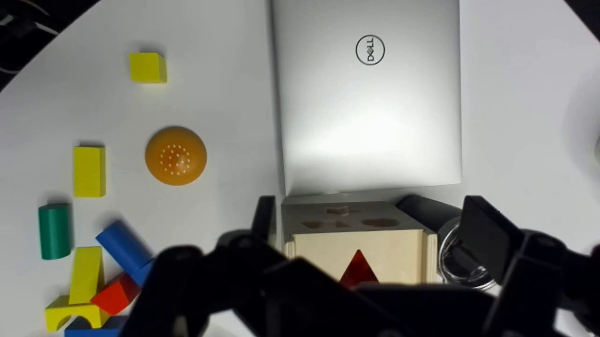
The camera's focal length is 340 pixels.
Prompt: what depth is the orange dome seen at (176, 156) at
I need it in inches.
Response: 15.7 inches

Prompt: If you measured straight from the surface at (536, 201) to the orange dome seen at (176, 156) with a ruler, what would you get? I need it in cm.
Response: 48.1 centimeters

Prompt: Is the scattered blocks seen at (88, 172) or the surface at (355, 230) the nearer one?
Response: The surface at (355, 230)

